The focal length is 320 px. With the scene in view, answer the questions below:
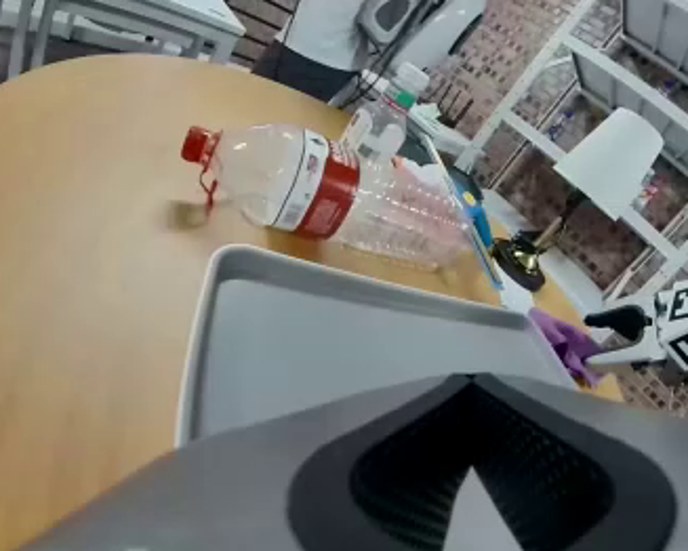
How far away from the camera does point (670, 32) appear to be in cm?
62.1

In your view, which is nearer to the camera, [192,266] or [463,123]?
[192,266]

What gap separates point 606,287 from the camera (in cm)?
132.6

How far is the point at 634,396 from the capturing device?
4.120ft

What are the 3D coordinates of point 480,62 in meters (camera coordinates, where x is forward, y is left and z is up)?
(1.664, -0.819, 1.420)

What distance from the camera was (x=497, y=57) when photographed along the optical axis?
1.57 m

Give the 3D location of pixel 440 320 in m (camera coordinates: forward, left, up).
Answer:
(0.330, -0.100, -0.050)

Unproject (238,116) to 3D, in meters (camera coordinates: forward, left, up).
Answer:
(0.483, 0.178, 0.240)

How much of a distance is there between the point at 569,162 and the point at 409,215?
34.2 centimetres

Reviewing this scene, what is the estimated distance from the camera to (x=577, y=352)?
35.9 cm

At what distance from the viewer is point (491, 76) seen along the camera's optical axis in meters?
1.63

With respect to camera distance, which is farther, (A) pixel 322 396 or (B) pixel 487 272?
(B) pixel 487 272

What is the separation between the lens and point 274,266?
0.27 m

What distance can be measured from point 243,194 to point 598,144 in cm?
53.6

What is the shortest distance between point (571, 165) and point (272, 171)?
48.3cm

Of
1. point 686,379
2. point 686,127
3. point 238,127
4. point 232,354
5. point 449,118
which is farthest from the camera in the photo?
point 449,118

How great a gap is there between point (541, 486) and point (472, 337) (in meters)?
0.28

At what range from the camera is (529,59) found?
56.38 inches

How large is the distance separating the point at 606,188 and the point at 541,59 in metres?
1.00

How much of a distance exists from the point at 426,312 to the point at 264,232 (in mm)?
184

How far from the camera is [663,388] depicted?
1.13m

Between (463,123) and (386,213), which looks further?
(463,123)

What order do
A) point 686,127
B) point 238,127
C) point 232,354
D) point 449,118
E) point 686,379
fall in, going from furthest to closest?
point 449,118
point 686,127
point 238,127
point 686,379
point 232,354
